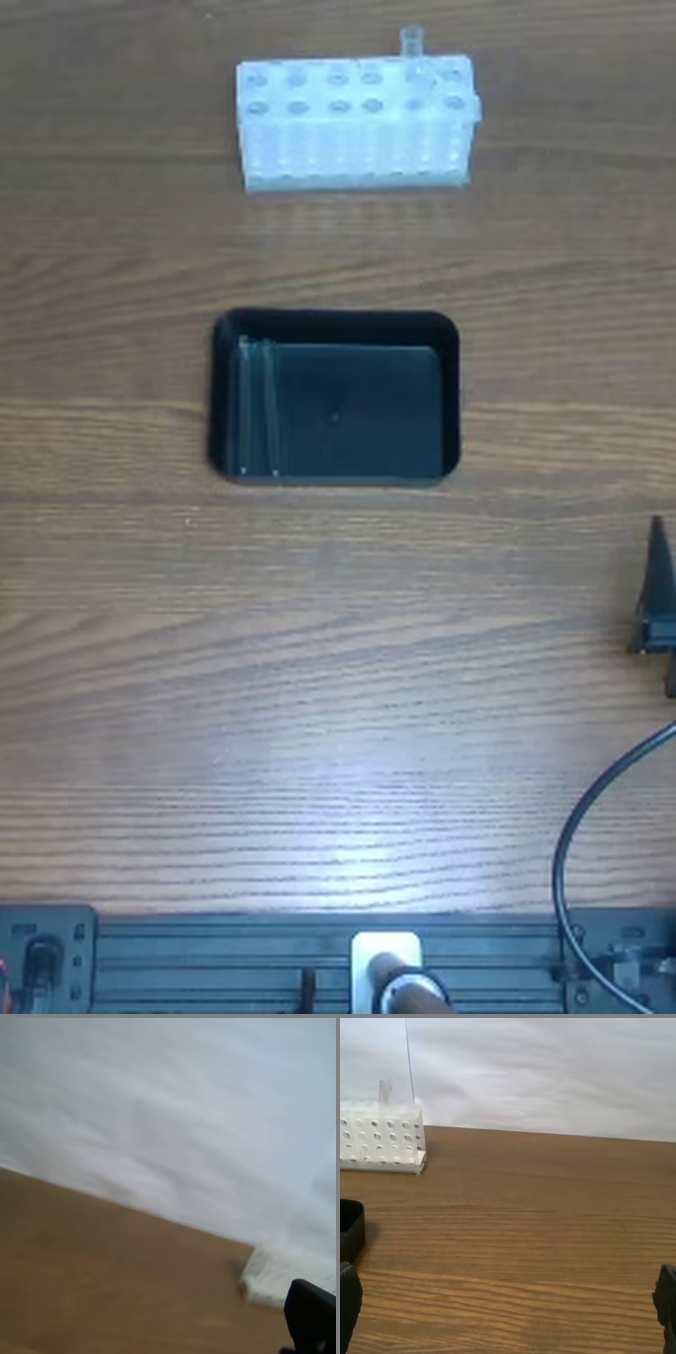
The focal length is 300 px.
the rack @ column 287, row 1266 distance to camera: 477 mm
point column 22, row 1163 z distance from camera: 622 mm
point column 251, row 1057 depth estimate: 550 mm
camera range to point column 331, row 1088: 571 mm
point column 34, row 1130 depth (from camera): 594 mm
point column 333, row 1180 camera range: 631 mm
